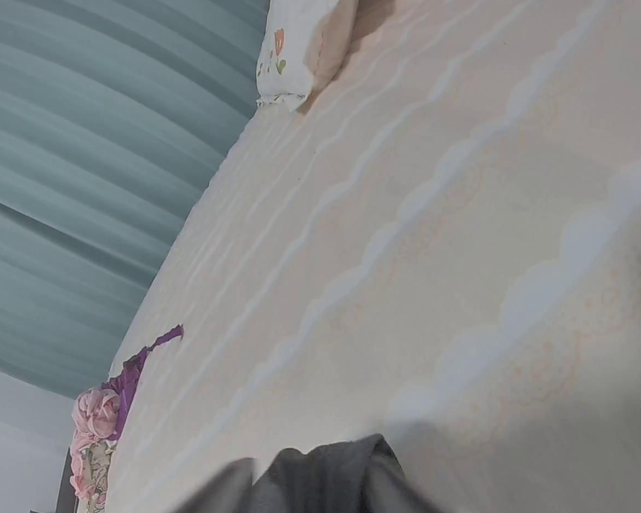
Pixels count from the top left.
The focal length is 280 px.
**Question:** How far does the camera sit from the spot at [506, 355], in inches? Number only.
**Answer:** 3.0

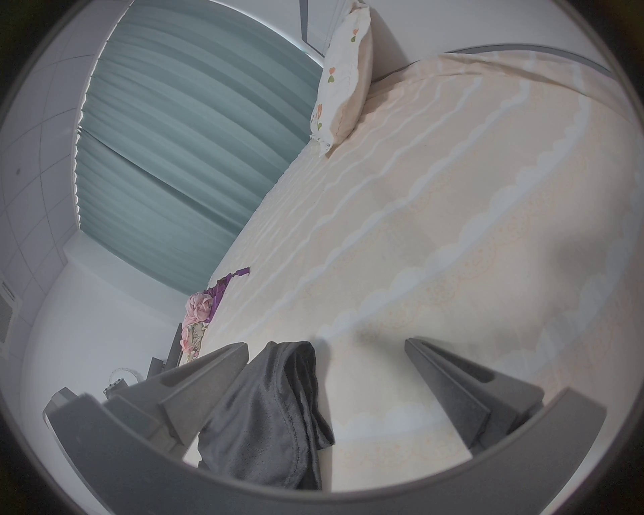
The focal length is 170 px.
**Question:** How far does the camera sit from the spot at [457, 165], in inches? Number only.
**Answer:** 4.5

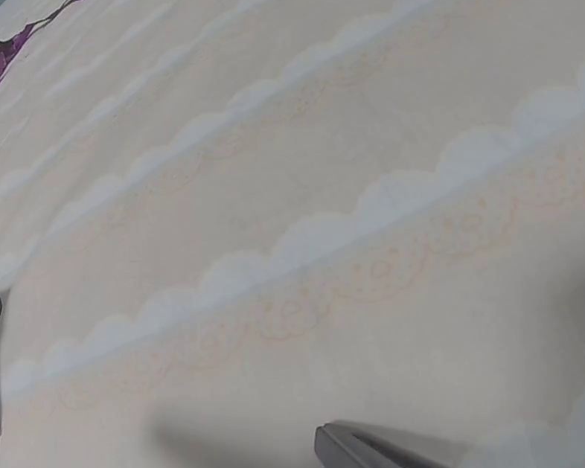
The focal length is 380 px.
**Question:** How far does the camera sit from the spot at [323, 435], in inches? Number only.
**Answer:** 3.6

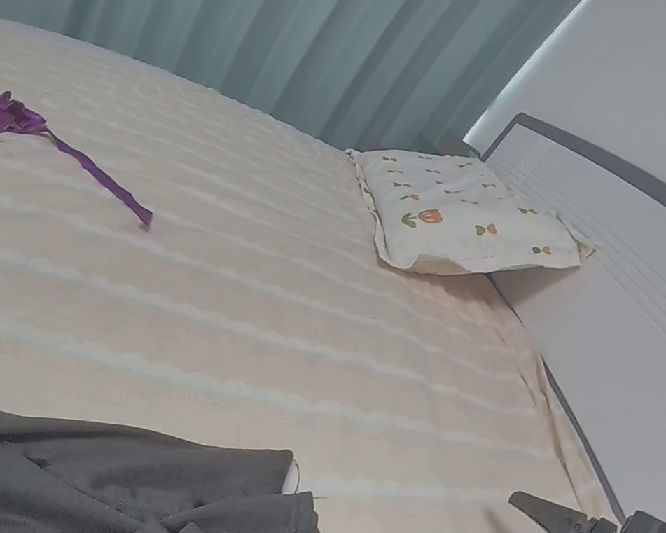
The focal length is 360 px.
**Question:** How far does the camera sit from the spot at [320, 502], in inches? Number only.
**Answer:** 9.2

